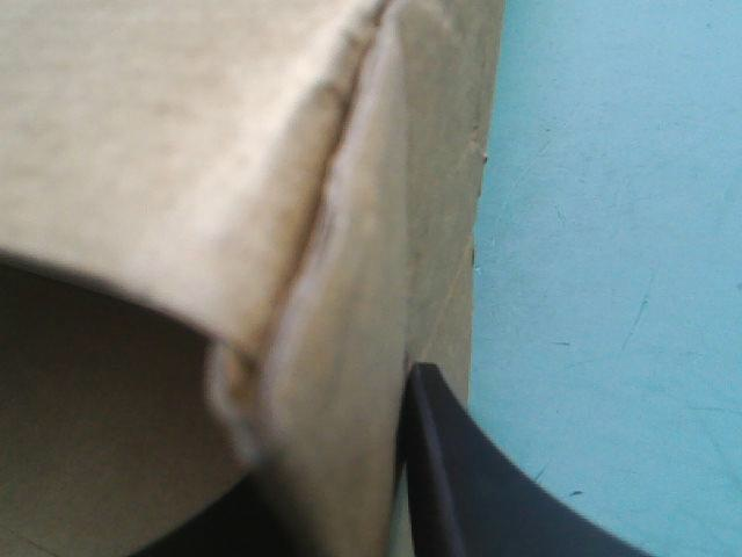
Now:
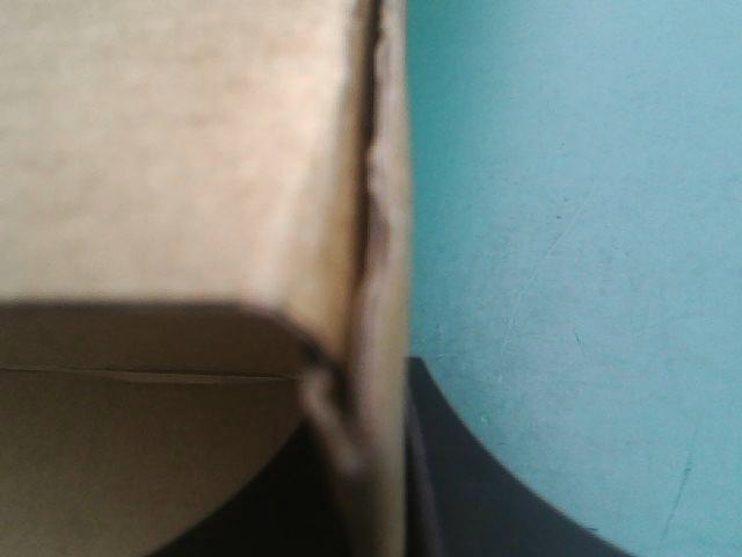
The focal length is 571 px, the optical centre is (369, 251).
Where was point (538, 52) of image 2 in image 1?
[558, 23]
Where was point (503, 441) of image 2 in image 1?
[519, 289]
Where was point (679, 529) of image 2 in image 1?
[665, 349]
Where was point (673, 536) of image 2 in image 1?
[659, 354]
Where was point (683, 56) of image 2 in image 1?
[677, 28]
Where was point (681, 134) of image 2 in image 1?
[674, 80]
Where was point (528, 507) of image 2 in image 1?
on the gripper
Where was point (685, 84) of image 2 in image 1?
[679, 47]
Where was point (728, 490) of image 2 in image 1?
[706, 323]
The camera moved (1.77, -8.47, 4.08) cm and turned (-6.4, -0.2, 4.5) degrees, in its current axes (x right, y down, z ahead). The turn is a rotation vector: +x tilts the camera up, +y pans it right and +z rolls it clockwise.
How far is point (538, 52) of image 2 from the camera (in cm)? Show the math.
Match in image 1: (558, 23)
Lens distortion: small
Without the rotation = (558, 23) rotated by (6.4, 0.2, -4.5) degrees = (549, -70)
Disparity in y = -70 - 52 = -122 px
Pixels from centre = -70 - 251 = -321 px
Depth = (focal length * move down - pixels from centre * move ahead) / disparity = (571 * (-8.47) - (-321) * 4.08) / (-122) = (-4836.37 - (-1309.68)) / (-122) = -3526.69 / (-122) = 28.9 cm
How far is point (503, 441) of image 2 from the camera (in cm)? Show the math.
Match in image 1: (519, 289)
Lens distortion: small
Without the rotation = (519, 289) rotated by (6.4, 0.2, -4.5) degrees = (521, 213)
Disparity in y = 213 - 441 = -228 px
Pixels from centre = 213 - 251 = -38 px
Depth = (focal length * move down - pixels from centre * move ahead) / disparity = (571 * (-8.47) - (-38) * 4.08) / (-228) = (-4836.37 - (-155.04)) / (-228) = -4681.33 / (-228) = 20.5 cm
